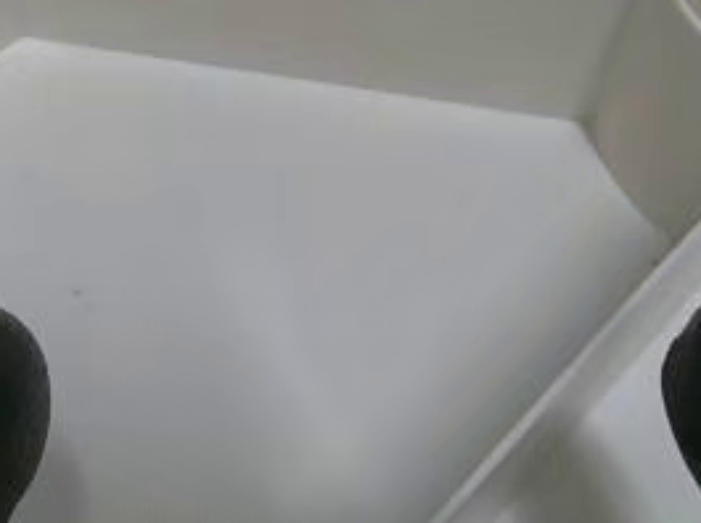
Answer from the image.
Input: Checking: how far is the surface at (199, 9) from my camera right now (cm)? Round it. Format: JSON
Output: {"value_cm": 17}
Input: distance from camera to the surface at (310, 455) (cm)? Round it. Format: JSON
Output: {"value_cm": 14}
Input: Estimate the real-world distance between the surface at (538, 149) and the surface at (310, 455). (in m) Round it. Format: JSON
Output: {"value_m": 0.07}
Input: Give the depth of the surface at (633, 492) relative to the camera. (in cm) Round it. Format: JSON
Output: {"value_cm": 14}
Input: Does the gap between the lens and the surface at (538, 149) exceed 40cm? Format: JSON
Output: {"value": false}
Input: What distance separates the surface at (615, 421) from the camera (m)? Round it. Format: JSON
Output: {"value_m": 0.14}
